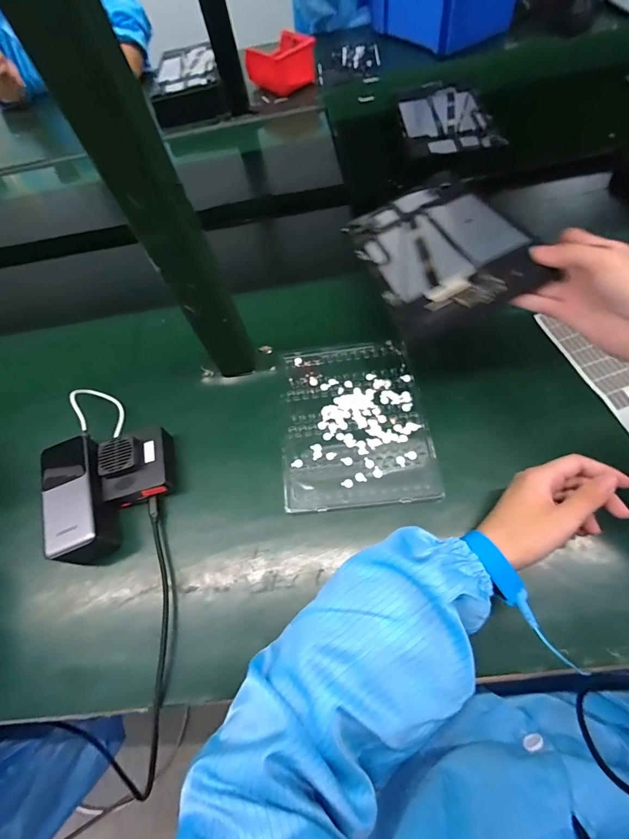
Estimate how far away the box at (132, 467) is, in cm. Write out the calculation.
Endpoints: (98, 476), (175, 459)
Physical span ≈ 9.0 cm
Span in pixels = √((175 − 98)² + (476 − 459)²) = 79 px
Focal length ≈ 380 px
Distance from the camera = focal length × physical span ÷ span in pixels = 380 × 9.0 ÷ 79 = 43.3 cm
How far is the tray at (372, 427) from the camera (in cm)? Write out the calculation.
Endpoints: (362, 343), (362, 507)
Physical span ≈ 19.2 cm
Span in pixels = 507 − 343 = 164 px
Distance from the camera = focal length × physical span ÷ span in pixels = 380 × 19.2 ÷ 164 = 44.5 cm
